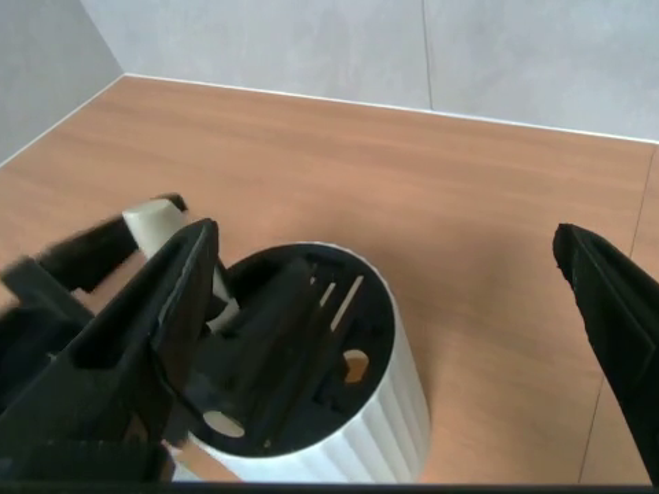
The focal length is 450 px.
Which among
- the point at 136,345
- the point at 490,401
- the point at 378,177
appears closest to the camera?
the point at 136,345

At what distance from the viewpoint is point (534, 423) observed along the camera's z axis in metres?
0.389

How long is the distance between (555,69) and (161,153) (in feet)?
2.249

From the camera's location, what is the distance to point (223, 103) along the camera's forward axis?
93.2 cm

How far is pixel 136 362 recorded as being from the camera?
7.8 cm

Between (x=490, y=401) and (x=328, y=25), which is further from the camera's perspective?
(x=328, y=25)

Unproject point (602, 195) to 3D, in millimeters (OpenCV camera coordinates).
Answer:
(335, -63, 531)

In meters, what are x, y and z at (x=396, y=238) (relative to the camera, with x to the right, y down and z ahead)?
(0.086, -0.012, 0.573)

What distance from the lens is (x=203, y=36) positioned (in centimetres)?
86.9

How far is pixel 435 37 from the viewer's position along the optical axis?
0.626 m

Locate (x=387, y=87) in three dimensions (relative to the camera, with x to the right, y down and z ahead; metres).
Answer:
(0.097, -0.265, 0.737)

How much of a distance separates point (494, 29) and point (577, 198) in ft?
0.807

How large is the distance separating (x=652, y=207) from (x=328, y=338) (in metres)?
0.455

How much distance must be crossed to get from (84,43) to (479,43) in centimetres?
87.6

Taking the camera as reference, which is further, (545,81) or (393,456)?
(545,81)

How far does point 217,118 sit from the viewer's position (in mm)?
896

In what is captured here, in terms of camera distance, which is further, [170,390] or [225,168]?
[225,168]

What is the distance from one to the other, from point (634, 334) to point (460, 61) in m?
0.634

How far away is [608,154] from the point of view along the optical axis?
571mm

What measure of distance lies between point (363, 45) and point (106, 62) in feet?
2.264

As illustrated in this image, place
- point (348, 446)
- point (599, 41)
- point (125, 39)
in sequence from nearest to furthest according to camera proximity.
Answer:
point (348, 446) → point (599, 41) → point (125, 39)

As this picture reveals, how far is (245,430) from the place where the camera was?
0.244 metres

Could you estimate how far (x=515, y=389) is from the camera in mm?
413
